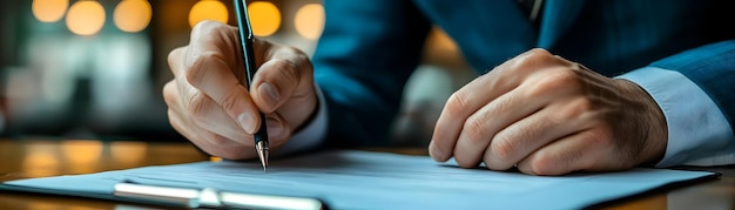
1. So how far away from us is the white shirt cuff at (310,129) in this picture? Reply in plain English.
Measured from the camera, the white shirt cuff at (310,129) is 1068 mm away.
